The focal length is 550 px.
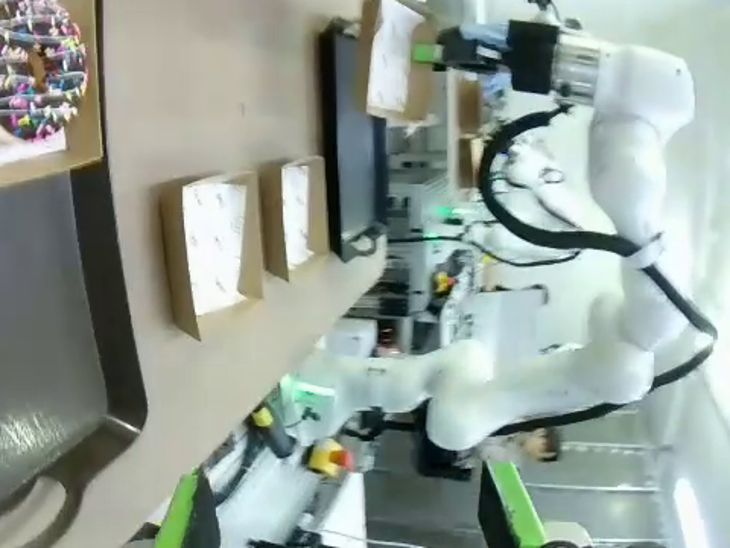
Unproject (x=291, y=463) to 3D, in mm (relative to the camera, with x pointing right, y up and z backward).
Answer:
(-158, -403, -1122)

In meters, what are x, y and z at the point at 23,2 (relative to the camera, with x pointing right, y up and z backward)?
(-0.199, 0.162, -0.252)

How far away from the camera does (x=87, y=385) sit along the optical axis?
38.1cm

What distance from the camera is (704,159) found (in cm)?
359.0

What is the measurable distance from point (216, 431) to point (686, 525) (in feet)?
12.37

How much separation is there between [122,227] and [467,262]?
9.403 feet

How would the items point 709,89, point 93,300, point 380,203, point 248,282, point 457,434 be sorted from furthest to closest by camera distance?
1. point 709,89
2. point 380,203
3. point 457,434
4. point 248,282
5. point 93,300

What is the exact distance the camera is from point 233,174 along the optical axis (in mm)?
549

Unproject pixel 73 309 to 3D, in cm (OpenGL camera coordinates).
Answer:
(-21.6, -2.4, -36.9)

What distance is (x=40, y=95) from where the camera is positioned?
27.4 centimetres

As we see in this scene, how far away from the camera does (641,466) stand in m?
3.97

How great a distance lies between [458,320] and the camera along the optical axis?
114.50 inches

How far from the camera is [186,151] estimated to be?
0.51m

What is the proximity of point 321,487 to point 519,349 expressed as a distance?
171.6 centimetres

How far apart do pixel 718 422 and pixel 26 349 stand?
3.85 meters

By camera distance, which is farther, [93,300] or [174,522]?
[93,300]

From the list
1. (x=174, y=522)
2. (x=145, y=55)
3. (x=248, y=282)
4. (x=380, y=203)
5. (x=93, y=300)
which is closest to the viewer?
(x=174, y=522)

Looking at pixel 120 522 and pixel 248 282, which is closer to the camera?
pixel 120 522

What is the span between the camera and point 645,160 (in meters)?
0.60

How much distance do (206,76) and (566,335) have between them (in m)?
3.91

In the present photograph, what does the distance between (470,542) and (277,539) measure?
322.6cm

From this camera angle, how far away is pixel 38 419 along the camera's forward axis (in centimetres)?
33.1

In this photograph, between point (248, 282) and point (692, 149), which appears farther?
point (692, 149)
